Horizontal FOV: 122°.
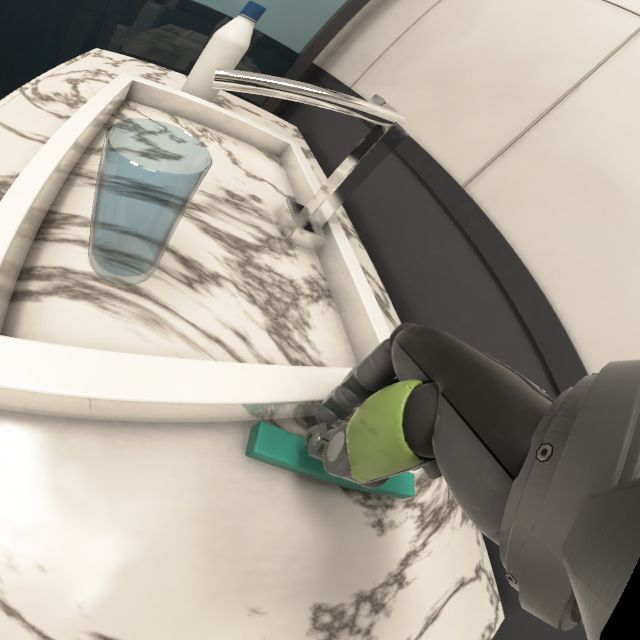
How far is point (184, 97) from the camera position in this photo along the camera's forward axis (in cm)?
33.2

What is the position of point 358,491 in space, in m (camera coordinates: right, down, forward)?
(0.029, 0.131, 0.203)

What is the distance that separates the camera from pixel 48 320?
127mm

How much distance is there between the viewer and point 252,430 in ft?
0.581

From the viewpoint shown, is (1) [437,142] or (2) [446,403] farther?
(1) [437,142]

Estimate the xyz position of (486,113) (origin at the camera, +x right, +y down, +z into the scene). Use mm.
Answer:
(261, -324, 344)

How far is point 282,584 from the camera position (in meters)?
0.128

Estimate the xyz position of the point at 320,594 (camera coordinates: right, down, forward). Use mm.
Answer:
(0, 174, 135)

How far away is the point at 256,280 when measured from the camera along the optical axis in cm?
26.7

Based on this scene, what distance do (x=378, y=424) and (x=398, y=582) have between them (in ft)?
0.642

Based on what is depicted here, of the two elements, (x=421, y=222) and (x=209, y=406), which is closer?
(x=209, y=406)

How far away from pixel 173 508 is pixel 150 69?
751mm

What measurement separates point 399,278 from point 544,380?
0.852 feet

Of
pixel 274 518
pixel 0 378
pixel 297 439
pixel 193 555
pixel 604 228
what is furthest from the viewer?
pixel 604 228

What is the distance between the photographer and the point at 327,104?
0.735 feet

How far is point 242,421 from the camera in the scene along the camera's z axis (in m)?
0.182

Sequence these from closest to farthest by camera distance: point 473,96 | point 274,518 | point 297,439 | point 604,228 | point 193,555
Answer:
1. point 193,555
2. point 274,518
3. point 297,439
4. point 604,228
5. point 473,96

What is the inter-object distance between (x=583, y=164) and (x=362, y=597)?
1.640ft

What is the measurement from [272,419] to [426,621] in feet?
0.751

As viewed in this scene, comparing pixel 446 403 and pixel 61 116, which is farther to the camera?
pixel 61 116

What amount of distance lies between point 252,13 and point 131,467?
0.612 metres

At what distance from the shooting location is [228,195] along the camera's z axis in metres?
0.316

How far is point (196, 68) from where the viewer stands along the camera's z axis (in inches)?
14.31
